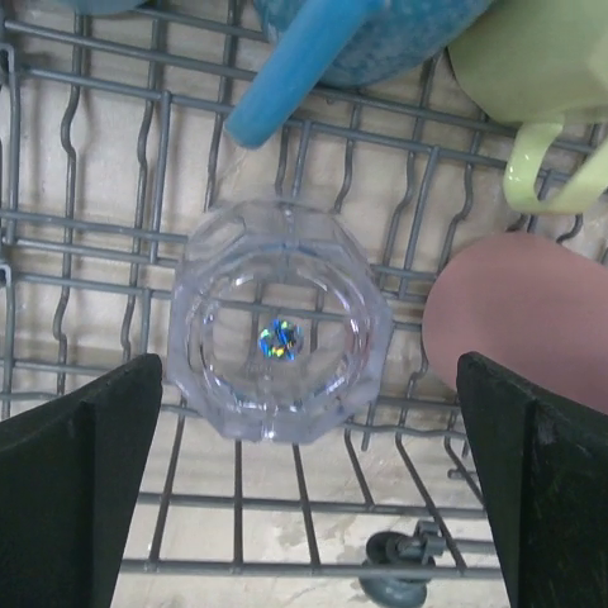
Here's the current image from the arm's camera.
Depth-wise, along the approach, the yellow-green mug located at <545, 63> lies in front of the fingers by 8.1 cm.
The darker blue mug located at <338, 43> has a depth from the camera of 13.2 cm.
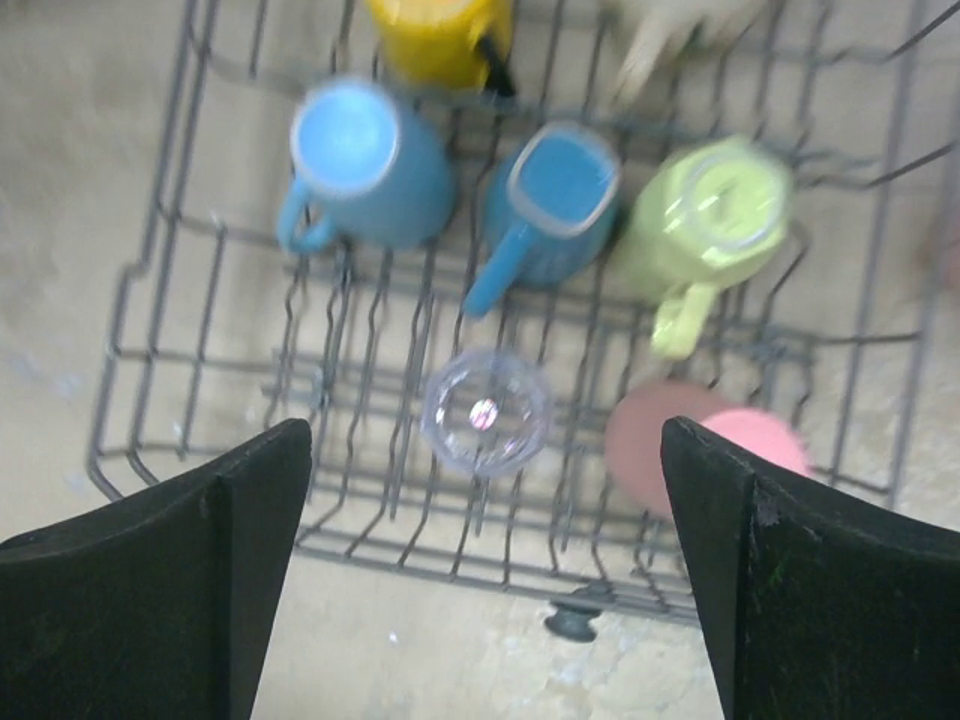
Depth-wise, along the approach, the yellow-green mug located at <708, 224> lies in front of the fingers by 15.0 cm.
